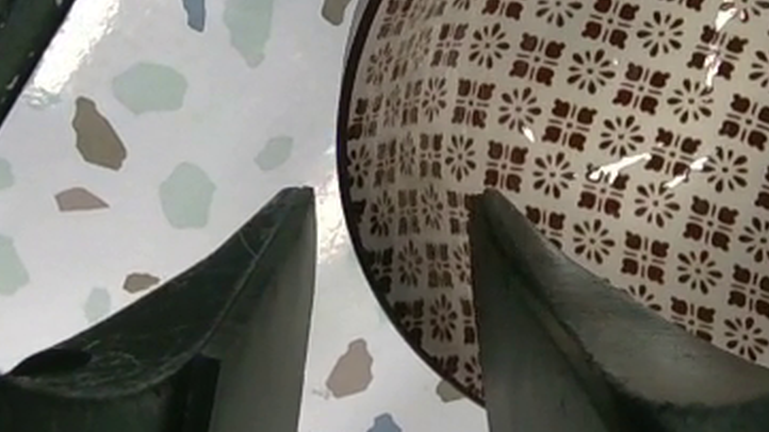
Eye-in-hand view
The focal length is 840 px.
Distance the end effector must still advance to come level with the patterned bowl seen at (727, 13)?
approximately 2 inches
Side of the patterned bowl seen at (727, 13) with respect to the end effector: left or right?
right
